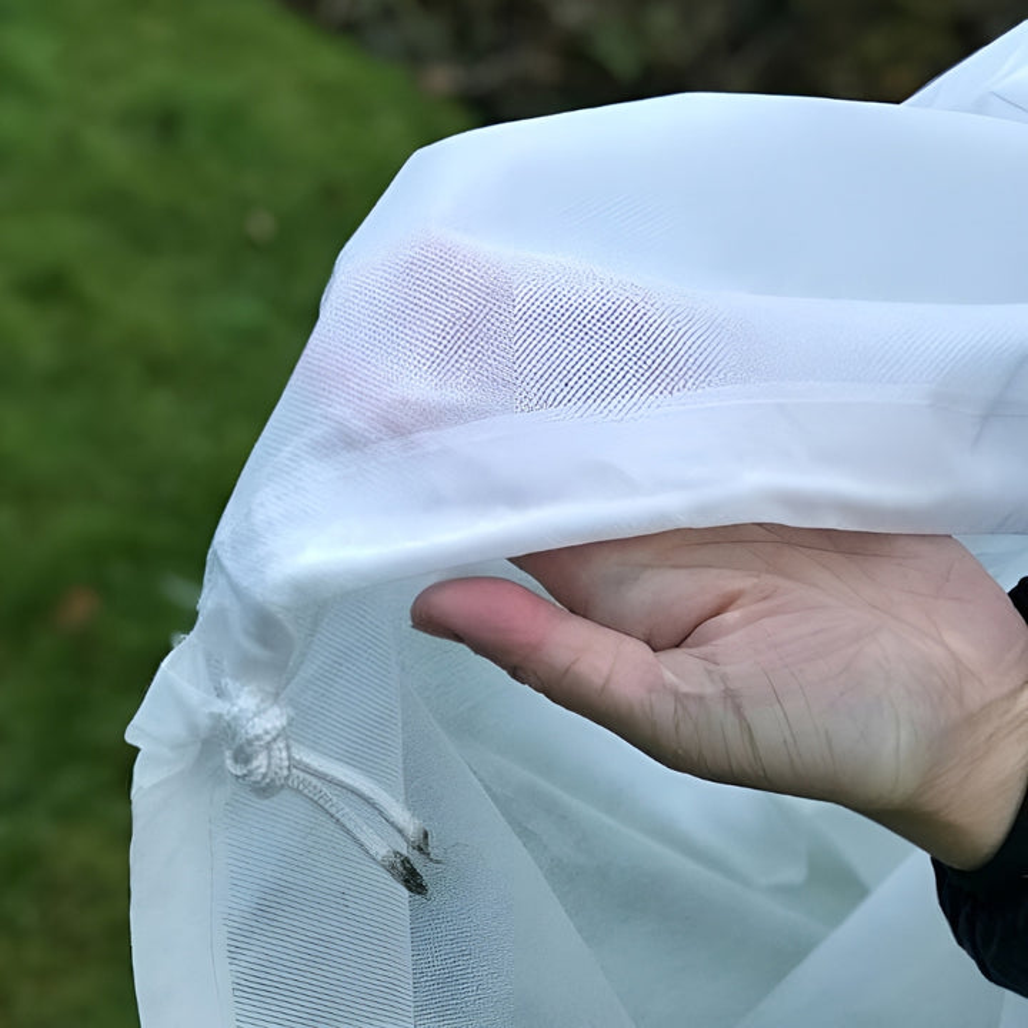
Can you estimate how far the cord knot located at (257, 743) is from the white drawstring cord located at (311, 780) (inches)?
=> 0.9
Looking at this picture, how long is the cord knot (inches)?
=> 1.0
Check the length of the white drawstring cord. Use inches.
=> 2.5
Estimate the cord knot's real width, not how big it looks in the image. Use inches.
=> 0.6
